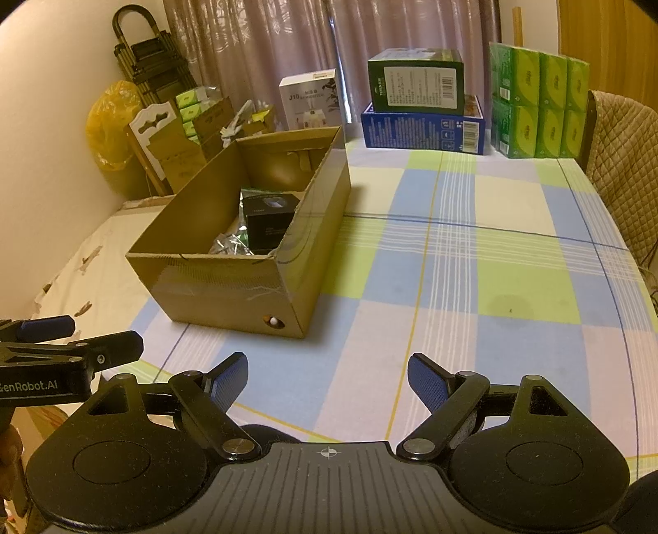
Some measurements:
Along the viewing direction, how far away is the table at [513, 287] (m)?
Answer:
0.35 m
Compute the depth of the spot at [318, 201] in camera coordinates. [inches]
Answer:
15 in
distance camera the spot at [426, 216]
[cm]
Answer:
48 cm
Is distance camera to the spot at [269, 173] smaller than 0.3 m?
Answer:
no
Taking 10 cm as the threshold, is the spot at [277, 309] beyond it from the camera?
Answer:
yes
